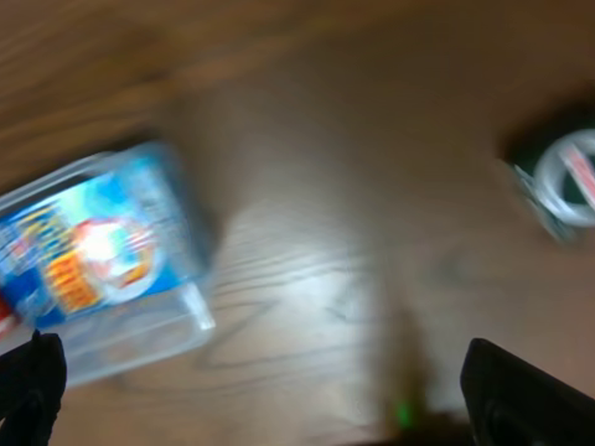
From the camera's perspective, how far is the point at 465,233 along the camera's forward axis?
31.8cm

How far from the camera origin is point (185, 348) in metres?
0.372

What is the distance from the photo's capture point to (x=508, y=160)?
0.964ft

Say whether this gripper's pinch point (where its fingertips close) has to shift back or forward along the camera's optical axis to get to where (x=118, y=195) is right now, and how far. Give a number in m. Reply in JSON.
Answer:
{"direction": "forward", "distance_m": 0.183}

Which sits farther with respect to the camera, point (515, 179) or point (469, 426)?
point (469, 426)

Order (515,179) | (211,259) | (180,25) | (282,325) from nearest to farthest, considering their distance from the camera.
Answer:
(180,25) < (515,179) < (211,259) < (282,325)

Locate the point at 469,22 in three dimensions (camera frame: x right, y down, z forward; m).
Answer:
(0.107, -0.126, 0.260)

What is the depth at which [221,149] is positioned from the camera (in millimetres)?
295

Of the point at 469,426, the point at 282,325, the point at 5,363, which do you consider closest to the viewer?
the point at 5,363

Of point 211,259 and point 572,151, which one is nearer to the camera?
point 572,151

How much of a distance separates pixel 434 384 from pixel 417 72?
0.274m

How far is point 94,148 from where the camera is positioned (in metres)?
0.296

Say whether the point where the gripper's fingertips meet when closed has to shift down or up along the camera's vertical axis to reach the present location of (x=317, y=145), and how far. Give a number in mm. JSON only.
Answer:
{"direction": "up", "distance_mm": 90}

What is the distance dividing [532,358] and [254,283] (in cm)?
24.9

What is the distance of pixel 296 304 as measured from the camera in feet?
1.141

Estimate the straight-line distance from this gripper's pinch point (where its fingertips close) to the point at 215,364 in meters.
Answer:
0.310

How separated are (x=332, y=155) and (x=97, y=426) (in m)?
0.387

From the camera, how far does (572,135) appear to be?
272mm

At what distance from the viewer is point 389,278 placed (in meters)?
0.335

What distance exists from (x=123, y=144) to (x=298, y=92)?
13.7 cm

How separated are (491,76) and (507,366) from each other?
24.1cm

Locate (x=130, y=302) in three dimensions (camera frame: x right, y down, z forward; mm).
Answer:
(-150, 72, 349)

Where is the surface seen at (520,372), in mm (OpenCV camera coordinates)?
(42, 29, 80)

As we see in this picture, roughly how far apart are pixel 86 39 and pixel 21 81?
0.062 m

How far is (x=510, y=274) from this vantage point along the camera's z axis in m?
0.331

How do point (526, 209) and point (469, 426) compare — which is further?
point (469, 426)

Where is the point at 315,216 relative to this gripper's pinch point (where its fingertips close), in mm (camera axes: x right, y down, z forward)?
(22, -40, 220)
